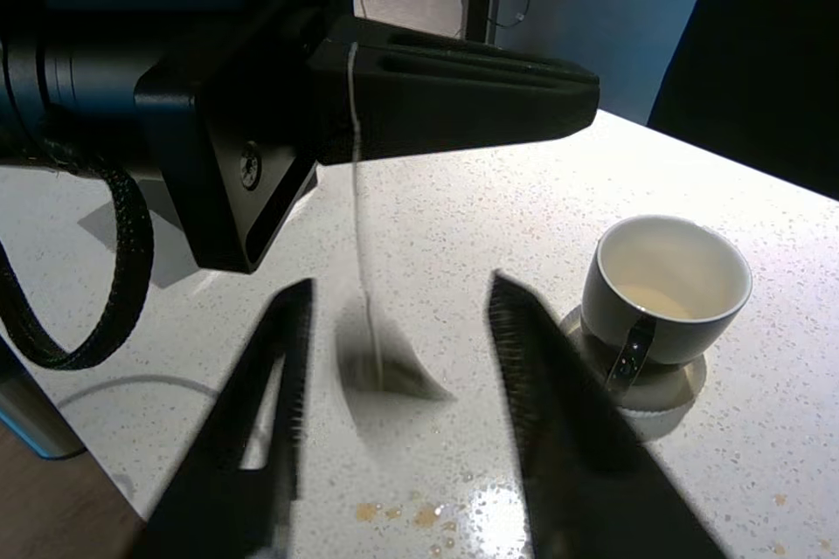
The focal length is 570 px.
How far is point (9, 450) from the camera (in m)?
1.388
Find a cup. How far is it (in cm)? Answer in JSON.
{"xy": [669, 280], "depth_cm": 36.4}
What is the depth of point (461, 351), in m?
0.430
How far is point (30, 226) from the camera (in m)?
0.563
